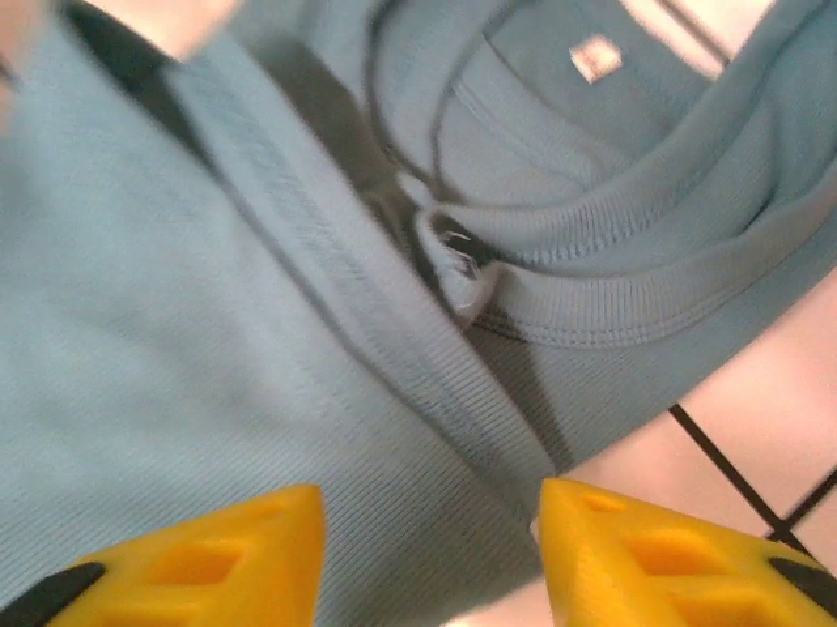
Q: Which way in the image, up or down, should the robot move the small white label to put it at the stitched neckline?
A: down
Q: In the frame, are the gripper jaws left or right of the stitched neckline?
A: left
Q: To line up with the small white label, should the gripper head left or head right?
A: right
